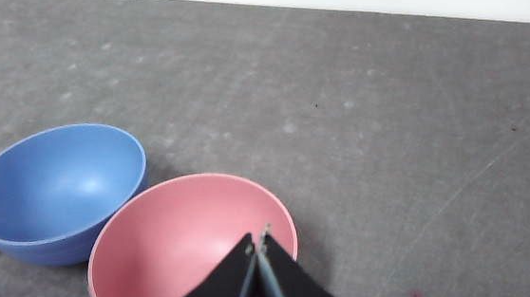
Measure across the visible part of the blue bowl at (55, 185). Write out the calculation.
Real span: about 14.7 cm
Edge pixels: (6, 253), (100, 124)
Span in pixels = sqrt((100 - 6)^2 + (253 - 124)^2) = 160 px
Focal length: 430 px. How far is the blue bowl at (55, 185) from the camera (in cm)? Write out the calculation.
Depth = focal length * real span / span in pixels = 430 * 14.7 / 160 = 39.5 cm
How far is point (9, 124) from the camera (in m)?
0.555
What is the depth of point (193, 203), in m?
0.373
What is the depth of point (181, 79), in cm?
61.2
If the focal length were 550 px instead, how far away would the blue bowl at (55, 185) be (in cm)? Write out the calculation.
Depth = focal length * real span / span in pixels = 550 * 14.7 / 160 = 50.5 cm
